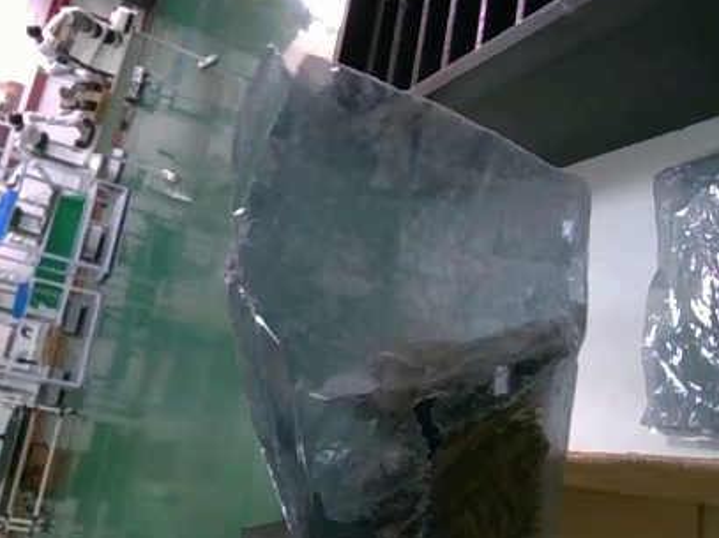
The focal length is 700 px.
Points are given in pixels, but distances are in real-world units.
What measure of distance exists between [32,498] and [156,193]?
108.02 inches

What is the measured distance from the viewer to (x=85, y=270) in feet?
19.69

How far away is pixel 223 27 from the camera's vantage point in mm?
4951

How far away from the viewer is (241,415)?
116.31 inches

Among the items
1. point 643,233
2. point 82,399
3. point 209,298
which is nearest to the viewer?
point 643,233

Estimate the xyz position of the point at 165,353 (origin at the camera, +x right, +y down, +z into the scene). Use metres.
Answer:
(-1.185, 0.518, 4.130)

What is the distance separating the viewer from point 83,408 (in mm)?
5670

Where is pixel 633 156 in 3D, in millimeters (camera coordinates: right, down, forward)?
(194, -81, 520)

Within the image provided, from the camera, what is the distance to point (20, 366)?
563.3cm

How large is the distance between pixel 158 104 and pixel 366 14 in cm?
606.4

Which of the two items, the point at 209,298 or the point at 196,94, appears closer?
the point at 209,298

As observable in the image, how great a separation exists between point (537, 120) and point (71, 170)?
20.890ft

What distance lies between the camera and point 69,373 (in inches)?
232.13

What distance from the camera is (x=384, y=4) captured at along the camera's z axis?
642mm

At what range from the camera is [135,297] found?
5221 mm

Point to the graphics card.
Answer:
(493,452)

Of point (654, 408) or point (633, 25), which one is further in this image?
point (654, 408)

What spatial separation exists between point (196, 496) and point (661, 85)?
3041 mm
